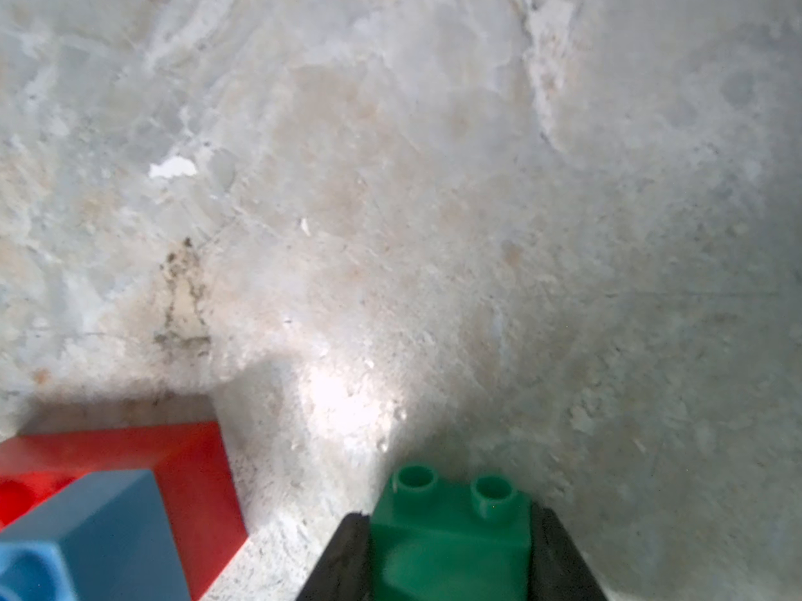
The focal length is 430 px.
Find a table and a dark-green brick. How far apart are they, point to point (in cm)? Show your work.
Table: pixel (480, 173), depth: about 8.1 cm
Dark-green brick: pixel (450, 569), depth: about 8.2 cm
Difference across the image: about 6.9 cm
Depth difference = 8.2 - 8.1 = 0.1 cm
Total distance = sqrt(difference across the image^2 + depth difference^2) = sqrt(6.9^2 + 0.1^2) = 6.9 cm
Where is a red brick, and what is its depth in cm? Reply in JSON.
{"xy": [202, 495], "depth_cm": 9.5}
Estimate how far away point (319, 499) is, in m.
0.101
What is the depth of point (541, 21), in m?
0.074
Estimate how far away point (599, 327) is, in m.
0.084
